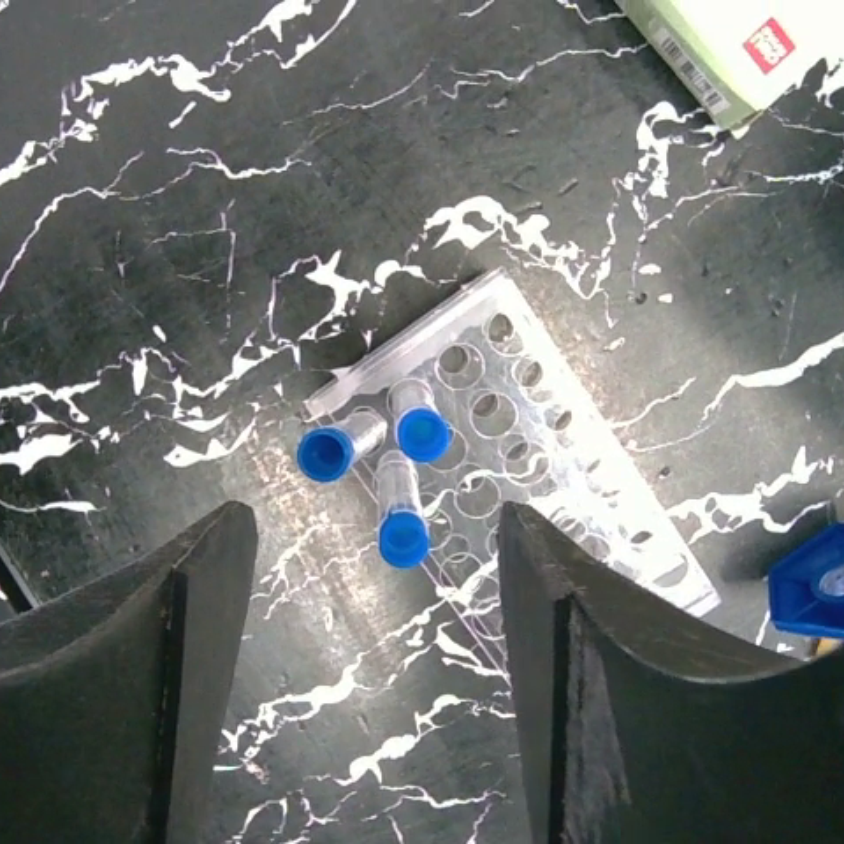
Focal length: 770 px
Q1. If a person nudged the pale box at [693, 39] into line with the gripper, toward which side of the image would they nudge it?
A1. left

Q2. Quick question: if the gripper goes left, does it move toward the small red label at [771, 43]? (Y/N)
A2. N

